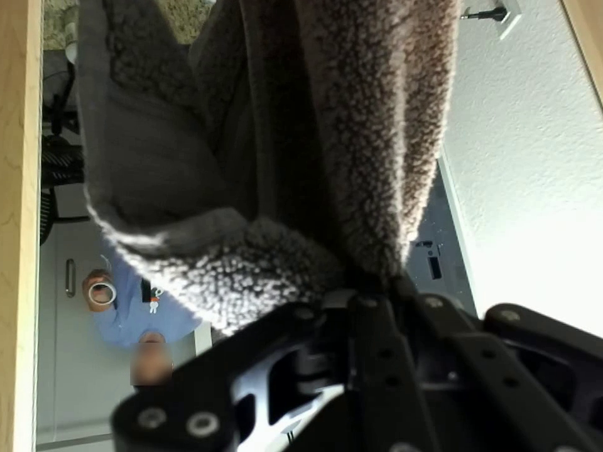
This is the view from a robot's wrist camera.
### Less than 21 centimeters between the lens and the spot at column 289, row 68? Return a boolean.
true

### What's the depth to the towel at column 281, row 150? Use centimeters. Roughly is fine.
14

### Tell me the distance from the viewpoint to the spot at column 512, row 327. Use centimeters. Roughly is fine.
12

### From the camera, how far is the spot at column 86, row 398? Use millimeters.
2739

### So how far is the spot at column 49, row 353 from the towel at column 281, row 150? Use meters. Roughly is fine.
3.21

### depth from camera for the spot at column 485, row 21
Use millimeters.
1053

